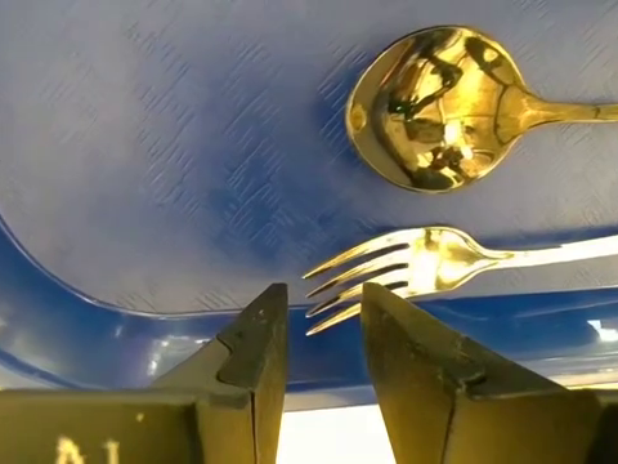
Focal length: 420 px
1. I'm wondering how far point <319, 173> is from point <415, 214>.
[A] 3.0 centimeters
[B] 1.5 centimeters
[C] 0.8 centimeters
A
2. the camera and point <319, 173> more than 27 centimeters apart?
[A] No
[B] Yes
A
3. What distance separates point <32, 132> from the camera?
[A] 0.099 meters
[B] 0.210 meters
A
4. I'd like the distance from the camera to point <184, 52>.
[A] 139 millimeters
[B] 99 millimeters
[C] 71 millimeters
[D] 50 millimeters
B
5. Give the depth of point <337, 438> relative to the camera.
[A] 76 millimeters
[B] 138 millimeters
B
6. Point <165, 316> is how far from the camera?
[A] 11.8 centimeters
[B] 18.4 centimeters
A
